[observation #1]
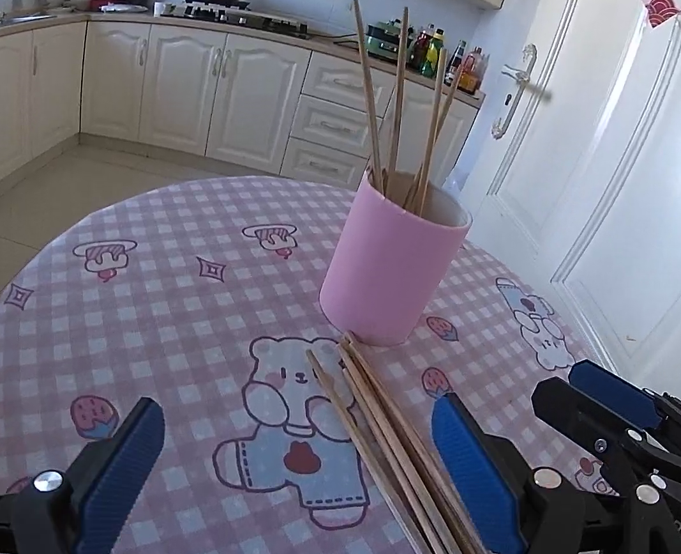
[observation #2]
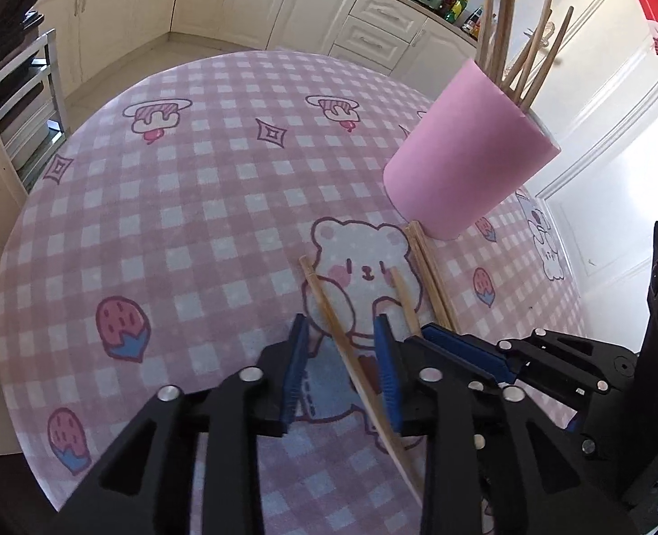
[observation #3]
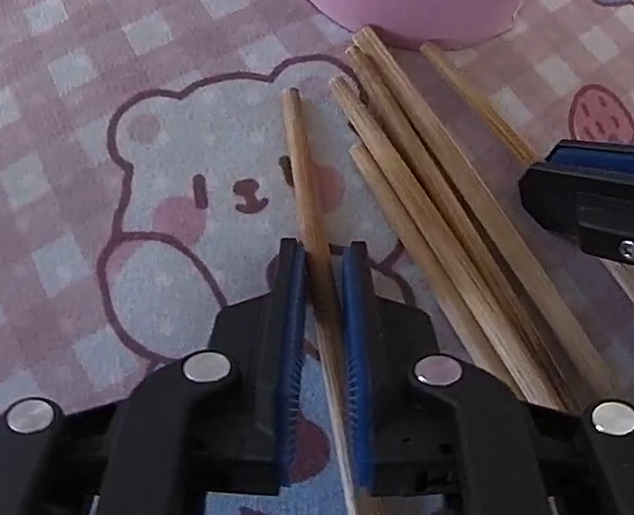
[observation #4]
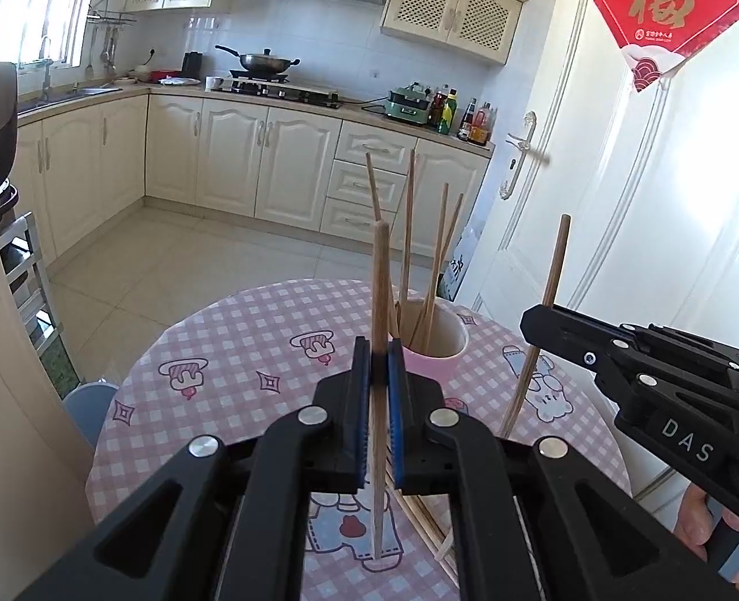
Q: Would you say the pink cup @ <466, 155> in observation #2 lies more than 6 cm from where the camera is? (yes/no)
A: Yes.
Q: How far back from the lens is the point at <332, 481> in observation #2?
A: 10.1 cm.
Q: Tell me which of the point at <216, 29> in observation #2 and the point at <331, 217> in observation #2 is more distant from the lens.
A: The point at <216, 29> in observation #2.
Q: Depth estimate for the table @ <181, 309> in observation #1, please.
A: 25.7 cm.
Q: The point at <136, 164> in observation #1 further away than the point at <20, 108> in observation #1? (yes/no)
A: Yes.
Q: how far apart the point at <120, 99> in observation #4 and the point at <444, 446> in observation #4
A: 206.5 cm.
